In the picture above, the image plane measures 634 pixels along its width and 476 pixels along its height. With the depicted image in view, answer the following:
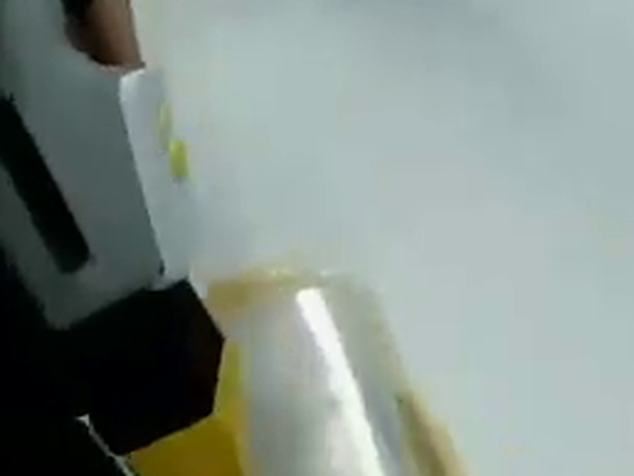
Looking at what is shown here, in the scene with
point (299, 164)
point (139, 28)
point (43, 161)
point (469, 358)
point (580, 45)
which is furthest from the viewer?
point (139, 28)

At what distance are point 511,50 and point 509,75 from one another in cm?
3.4

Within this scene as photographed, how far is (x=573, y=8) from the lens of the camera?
1.280 feet

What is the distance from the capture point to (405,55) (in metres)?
0.360

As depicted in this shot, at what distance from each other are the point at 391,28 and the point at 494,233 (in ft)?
0.682

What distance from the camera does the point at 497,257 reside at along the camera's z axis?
0.826ft

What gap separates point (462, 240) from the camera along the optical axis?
0.855ft

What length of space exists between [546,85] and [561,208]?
113mm

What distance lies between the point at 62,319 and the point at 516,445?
192 millimetres

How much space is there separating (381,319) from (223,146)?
6.13 inches

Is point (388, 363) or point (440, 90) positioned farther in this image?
point (440, 90)

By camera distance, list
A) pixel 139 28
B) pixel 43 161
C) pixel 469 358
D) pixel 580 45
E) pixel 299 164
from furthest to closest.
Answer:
1. pixel 139 28
2. pixel 580 45
3. pixel 299 164
4. pixel 469 358
5. pixel 43 161

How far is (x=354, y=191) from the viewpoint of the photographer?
0.289 meters

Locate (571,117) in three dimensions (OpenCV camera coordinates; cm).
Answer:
(16.3, -8.2, 30.6)

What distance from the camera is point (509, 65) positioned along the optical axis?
345 mm

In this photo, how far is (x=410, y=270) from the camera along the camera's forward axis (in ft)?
0.833

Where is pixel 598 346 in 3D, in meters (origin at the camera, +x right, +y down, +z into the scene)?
(0.131, 0.050, 0.215)

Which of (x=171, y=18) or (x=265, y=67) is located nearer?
(x=265, y=67)

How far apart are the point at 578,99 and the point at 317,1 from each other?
0.237 m

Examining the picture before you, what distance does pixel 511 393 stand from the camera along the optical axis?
0.210 meters

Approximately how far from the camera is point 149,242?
67mm

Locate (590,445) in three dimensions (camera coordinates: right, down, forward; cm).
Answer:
(11.6, 8.9, 18.9)

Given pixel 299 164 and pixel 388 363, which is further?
pixel 299 164
